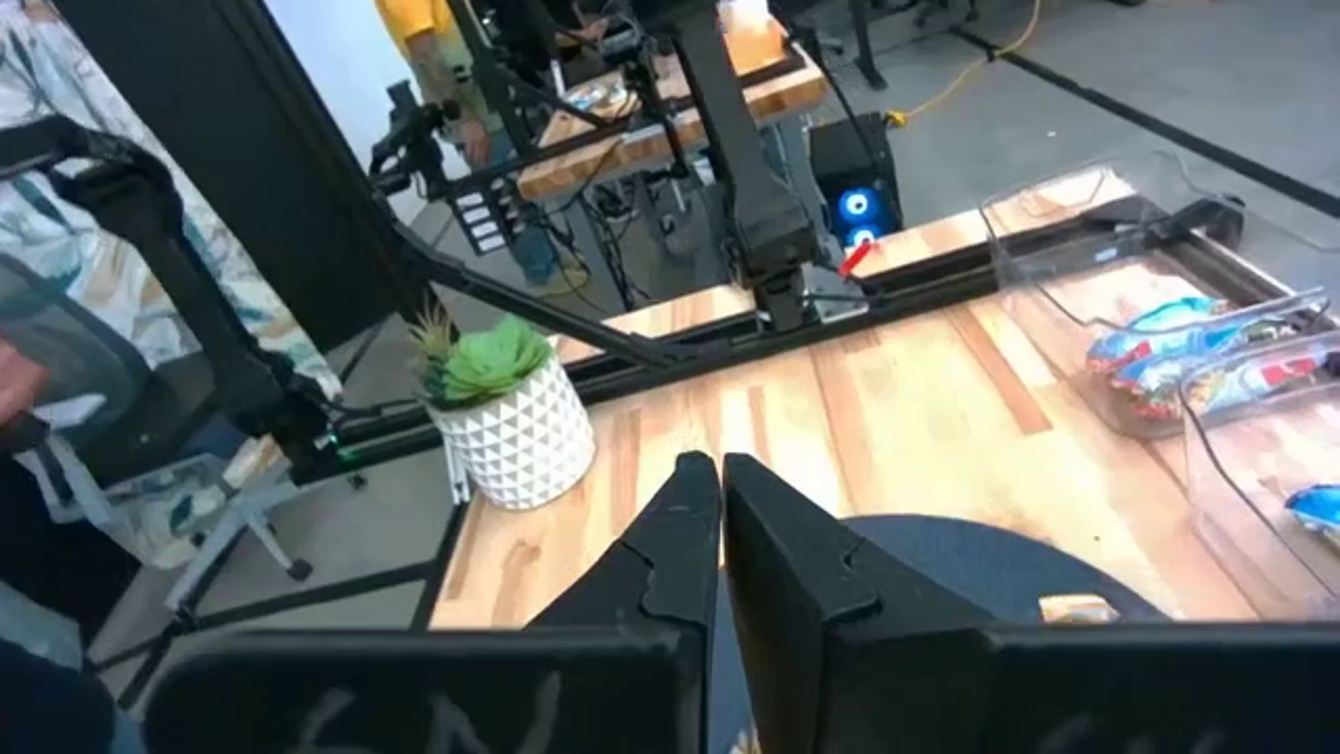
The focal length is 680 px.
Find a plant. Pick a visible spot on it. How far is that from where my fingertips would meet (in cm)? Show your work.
Where the fingertips would meet: at (731, 486), depth: about 10.9 cm
Plant: at (472, 369), depth: about 60.5 cm
Ahead = object depth - fingertip depth = 60.5 - 10.9 = 49.6 cm
Right of the fingertips: about -18.2 cm
Down from the fingertips: about -1.9 cm
Total distance = sqrt(ahead^2 + right^2 + down^2) = sqrt(49.6^2 + (-18.2)^2 + (-1.9)^2) = 52.9 cm
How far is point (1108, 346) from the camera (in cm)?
53.6
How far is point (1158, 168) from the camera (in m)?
0.68
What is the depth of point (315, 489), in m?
2.51
